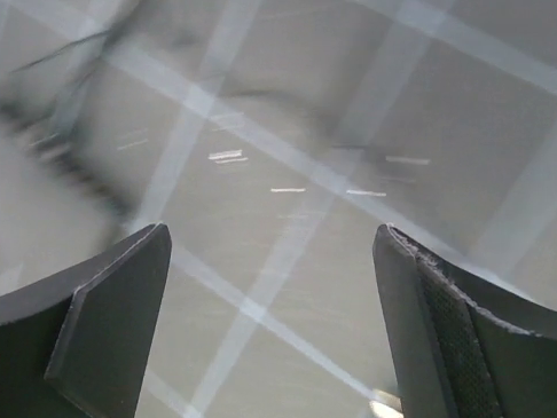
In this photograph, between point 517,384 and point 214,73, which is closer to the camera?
point 517,384

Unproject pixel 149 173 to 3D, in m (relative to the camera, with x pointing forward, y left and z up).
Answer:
(0.330, 0.095, 0.026)

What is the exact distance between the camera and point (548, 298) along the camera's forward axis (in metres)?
0.247

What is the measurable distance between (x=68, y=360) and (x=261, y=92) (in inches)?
9.11

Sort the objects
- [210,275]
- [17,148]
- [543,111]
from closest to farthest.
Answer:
1. [543,111]
2. [210,275]
3. [17,148]

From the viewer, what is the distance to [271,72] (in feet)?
0.926

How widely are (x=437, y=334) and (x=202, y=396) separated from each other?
29.3 centimetres

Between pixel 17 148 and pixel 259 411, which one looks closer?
pixel 259 411

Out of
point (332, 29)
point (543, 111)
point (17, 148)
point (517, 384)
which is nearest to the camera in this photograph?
point (517, 384)

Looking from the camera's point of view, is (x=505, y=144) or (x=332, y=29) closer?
(x=505, y=144)

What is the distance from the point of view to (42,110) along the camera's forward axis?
0.359 m

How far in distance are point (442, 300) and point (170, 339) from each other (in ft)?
0.968

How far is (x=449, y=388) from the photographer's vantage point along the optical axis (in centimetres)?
8.9

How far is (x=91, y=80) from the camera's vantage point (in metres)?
0.336

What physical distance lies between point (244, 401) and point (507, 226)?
0.217 meters

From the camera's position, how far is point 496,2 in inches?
9.03

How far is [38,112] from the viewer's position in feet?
1.185

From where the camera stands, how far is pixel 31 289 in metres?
0.091

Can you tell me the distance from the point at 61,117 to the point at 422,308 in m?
0.338

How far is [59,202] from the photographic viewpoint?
13.50 inches

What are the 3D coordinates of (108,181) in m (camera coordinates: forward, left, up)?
(0.347, 0.132, 0.022)

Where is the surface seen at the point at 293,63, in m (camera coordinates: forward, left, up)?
(0.275, -0.010, 0.091)

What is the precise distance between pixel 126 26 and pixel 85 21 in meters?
0.040
